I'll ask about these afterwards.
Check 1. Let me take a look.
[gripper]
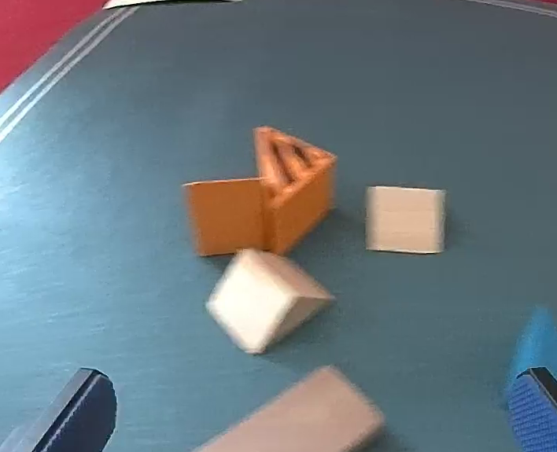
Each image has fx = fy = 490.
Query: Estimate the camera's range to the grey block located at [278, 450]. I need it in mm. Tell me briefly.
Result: Approximately 132 mm.
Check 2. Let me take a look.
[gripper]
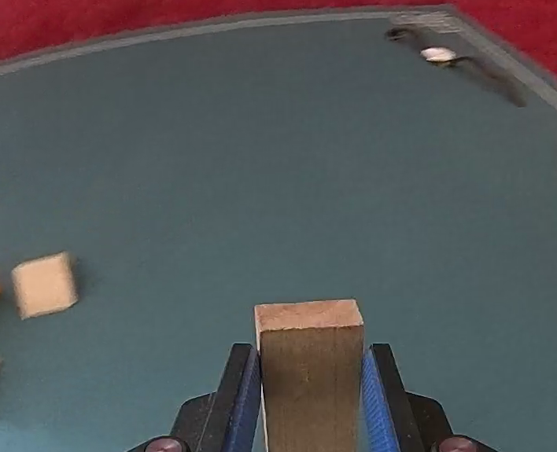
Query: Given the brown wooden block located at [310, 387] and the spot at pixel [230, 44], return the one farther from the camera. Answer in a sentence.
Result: The spot at pixel [230, 44] lies farther out.
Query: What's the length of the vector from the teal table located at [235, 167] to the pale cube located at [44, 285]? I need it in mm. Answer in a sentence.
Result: I'd say 148 mm.
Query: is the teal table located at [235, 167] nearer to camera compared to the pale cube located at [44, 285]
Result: No
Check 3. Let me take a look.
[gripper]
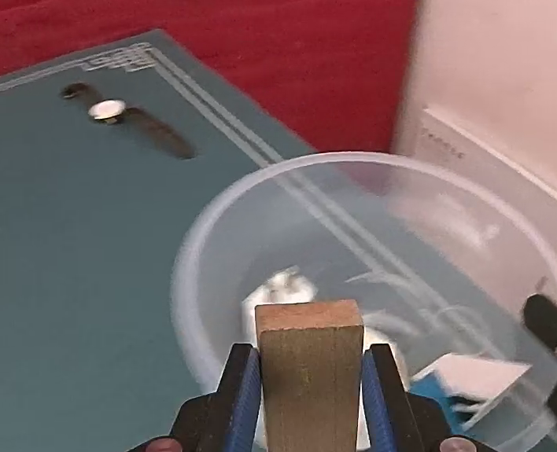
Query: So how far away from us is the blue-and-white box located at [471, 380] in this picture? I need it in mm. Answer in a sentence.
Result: It's roughly 209 mm from the lens.
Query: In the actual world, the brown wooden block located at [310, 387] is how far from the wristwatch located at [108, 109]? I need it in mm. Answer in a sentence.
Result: I'd say 364 mm.
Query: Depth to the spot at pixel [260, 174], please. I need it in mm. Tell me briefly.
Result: 308 mm, roughly.
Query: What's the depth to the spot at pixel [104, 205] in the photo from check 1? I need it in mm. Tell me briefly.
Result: About 233 mm.
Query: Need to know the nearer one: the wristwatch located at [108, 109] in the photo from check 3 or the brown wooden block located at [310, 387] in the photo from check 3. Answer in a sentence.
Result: It's the brown wooden block.
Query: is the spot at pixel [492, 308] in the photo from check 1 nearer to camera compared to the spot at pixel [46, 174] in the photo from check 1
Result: Yes
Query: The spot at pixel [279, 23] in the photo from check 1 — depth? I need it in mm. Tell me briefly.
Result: Somewhere near 387 mm.
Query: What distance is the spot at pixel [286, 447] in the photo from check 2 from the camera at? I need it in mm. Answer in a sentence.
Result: That's 129 mm.
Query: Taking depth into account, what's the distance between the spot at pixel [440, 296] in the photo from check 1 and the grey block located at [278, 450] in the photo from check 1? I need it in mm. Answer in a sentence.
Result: I'd say 93 mm.
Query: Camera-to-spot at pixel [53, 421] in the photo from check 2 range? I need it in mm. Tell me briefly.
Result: Maybe 192 mm.
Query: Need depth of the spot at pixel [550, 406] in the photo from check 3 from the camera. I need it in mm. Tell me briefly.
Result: Somewhere near 136 mm.
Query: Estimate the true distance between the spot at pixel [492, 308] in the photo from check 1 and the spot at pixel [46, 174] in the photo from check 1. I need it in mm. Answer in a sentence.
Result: The distance is about 238 mm.
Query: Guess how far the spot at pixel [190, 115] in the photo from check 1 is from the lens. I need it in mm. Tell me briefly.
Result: Around 288 mm.
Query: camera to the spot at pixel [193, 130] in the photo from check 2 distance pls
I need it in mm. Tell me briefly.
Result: Somewhere near 362 mm.
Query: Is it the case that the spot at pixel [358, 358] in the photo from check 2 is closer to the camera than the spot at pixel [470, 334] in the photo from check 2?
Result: Yes
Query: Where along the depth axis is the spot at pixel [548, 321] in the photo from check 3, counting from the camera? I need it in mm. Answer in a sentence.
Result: Its depth is about 185 mm.
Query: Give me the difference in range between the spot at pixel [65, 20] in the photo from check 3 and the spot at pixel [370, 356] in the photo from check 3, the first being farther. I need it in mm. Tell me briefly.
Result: Around 382 mm, I think.
